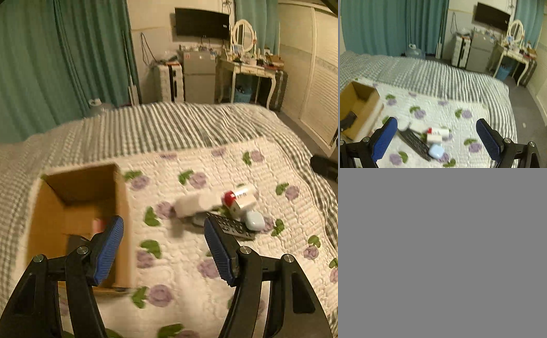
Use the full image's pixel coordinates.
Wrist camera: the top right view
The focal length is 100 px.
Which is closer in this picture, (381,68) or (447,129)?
(447,129)

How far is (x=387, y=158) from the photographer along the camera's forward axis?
0.233 metres

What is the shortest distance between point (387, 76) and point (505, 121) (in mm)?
622

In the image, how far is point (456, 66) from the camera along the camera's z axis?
1997mm

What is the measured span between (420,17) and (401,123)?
2.241 m

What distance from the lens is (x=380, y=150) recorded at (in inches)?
2.39

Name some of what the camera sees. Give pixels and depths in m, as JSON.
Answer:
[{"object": "red cap", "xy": [429, 130], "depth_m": 0.332}, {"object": "light blue case", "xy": [436, 151], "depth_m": 0.283}, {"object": "black remote", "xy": [416, 142], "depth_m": 0.302}, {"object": "small fridge", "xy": [478, 55], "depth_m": 1.803}]

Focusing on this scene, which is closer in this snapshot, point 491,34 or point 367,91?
point 367,91

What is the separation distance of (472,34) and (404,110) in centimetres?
172.4

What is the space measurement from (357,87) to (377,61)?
0.316 meters

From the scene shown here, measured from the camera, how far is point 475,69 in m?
1.984

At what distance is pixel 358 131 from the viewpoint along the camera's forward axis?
0.698 feet

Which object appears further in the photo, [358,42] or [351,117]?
[358,42]

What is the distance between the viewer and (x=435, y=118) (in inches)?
15.53

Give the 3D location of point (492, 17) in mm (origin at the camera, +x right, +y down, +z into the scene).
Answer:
(1006, -1328, 1551)

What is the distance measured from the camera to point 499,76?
1865mm

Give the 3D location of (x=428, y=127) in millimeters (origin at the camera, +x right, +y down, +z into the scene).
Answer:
(-56, 167, 367)

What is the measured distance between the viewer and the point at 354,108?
0.338m
